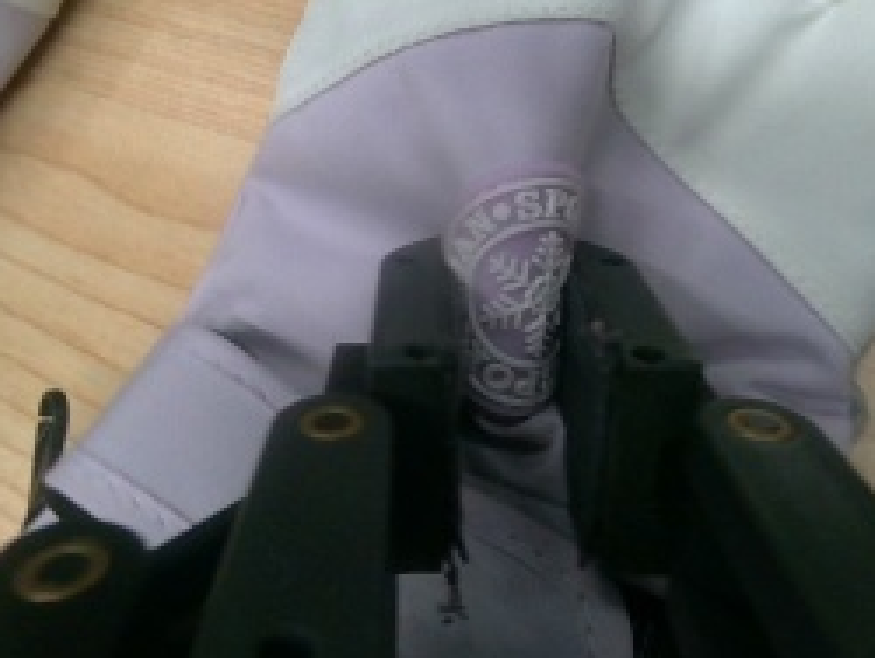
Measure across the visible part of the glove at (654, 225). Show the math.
True size ≈ 8.6 cm
Edge pixels: (288, 56), (872, 326)
Apparent size = sqrt((872 - 288)^2 + (326 - 56)^2) = 643 px
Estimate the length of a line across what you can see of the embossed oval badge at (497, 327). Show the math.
True size ≈ 2.8 cm
Edge pixels: (486, 412), (518, 183)
Apparent size = sqrt((518 - 486)^2 + (412 - 183)^2) = 231 px
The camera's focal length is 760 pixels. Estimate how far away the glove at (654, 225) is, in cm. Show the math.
Depth = focal length * true size / apparent size = 760 * 8.6 / 643 = 10.2 cm
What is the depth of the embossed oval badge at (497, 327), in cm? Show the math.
Depth = focal length * true size / apparent size = 760 * 2.8 / 231 = 9.2 cm
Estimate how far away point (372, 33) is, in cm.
9.4
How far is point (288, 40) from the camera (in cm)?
15.4
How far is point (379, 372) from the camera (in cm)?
7.5
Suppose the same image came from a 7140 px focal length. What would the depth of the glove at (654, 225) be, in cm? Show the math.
Depth = focal length * true size / apparent size = 7140 * 8.6 / 643 = 95.5 cm
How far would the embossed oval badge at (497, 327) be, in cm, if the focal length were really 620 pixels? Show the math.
Depth = focal length * true size / apparent size = 620 * 2.8 / 231 = 7.5 cm
